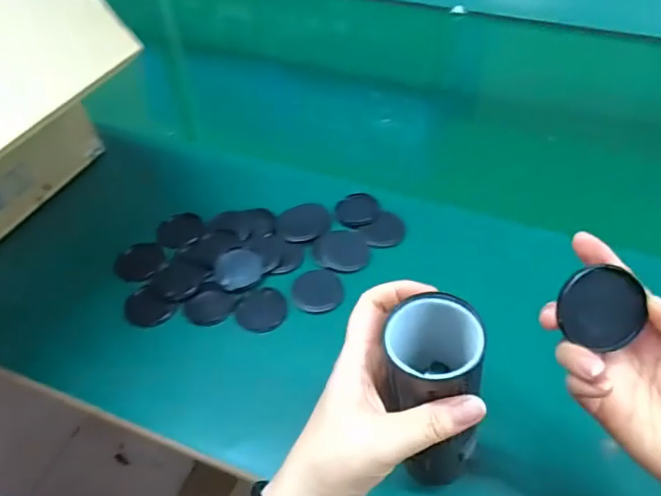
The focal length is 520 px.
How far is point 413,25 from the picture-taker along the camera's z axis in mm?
1077

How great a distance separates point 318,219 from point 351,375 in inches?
12.43

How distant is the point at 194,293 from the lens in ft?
1.733

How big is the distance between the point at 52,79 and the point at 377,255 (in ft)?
1.297

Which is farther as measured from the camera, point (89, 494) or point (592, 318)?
point (89, 494)

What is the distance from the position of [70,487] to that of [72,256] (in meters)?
0.792

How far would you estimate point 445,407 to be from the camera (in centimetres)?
26.5

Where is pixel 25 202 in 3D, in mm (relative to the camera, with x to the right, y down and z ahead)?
(-346, -52, 607)

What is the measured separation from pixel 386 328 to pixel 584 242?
0.133 meters

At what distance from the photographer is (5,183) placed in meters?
0.580

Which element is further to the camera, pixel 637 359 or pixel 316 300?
pixel 316 300

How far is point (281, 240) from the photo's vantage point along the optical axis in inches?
22.13

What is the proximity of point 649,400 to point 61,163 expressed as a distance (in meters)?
0.645

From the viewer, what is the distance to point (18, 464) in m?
1.146

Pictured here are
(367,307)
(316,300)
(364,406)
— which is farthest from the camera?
(316,300)

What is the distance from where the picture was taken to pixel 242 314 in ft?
1.687

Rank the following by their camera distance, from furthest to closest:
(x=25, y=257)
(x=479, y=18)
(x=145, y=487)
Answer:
(x=145, y=487), (x=479, y=18), (x=25, y=257)

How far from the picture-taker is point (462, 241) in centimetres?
54.3

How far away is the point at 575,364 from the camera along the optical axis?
28.5cm

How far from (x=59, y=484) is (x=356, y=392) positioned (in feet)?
3.639

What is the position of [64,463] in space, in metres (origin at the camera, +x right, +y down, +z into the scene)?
(-0.572, 0.466, 1.144)

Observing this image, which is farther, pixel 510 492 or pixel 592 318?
pixel 510 492

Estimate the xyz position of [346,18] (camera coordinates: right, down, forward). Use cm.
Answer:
(3.6, -49.9, 114.7)
